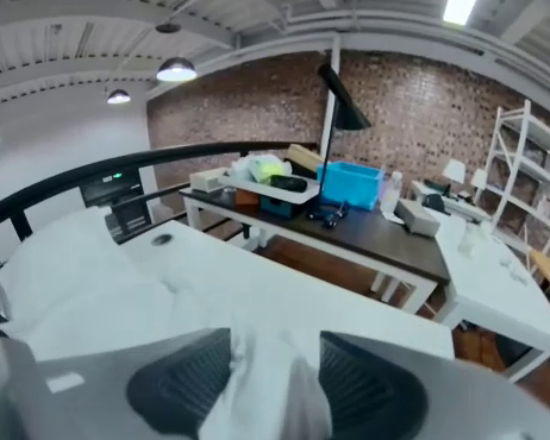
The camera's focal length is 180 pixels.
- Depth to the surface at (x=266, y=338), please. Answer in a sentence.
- The distance from the camera to the surface at (x=266, y=338) comes out to 0.22 m.
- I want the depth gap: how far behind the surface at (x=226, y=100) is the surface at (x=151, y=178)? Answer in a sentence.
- How much farther the surface at (x=151, y=178) is than the surface at (x=226, y=100) from the camera: 2.31 m.
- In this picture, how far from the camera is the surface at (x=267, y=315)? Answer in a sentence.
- The camera depth at the surface at (x=267, y=315) is 0.26 m.
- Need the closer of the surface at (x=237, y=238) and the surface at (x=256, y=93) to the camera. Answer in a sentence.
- Between the surface at (x=256, y=93) and the surface at (x=237, y=238), the nearer to the camera turns out to be the surface at (x=237, y=238).
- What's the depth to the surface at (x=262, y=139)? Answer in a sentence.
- The estimated depth of the surface at (x=262, y=139) from the camera is 3.04 m.
